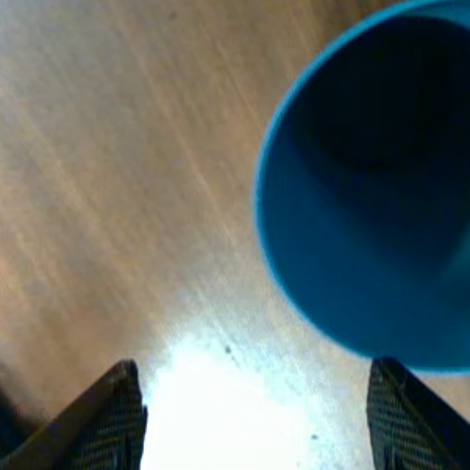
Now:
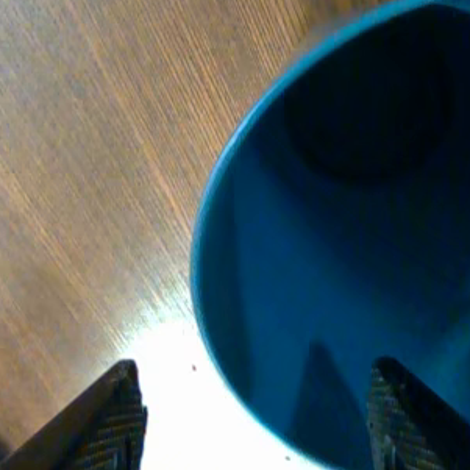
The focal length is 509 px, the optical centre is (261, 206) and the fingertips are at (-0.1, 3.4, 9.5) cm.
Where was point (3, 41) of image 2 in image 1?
[67, 61]
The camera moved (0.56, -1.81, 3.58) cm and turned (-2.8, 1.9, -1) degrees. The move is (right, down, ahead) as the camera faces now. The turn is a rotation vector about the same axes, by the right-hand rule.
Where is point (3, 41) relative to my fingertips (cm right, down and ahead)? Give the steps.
In image 1: (67, 61)
Lens distortion: small
Without the rotation = (67, 61) rotated by (2.8, -1.9, 1) degrees = (47, 28)
Parallax in x = 47 - 3 = 44 px
Pixels from centre = 47 - 261 = -214 px
Depth = (focal length × move right - pixels from centre × move ahead) / parallax = (509 × 0.56 - (-214) × 3.58) / 44 = (285.04 - (-766.12)) / 44 = 1051.16 / 44 = 23.9 cm
Right of the camera = (x - centre x) × depth / focal length = (3 - 261) × 23.9 / 509 = -12.1 cm
Down from the camera = (y - centre y) × depth / focal length = (41 - 206) × 23.9 / 509 = -7.7 cm
From the fingertips = (right, down, depth) - fingertips = (-12.1, -7.7, 23.9) - (-0.1, 3.4, 9.5) = (-12.0, -11.1, 14.4) cm
Is that point where the fingertips would close? no
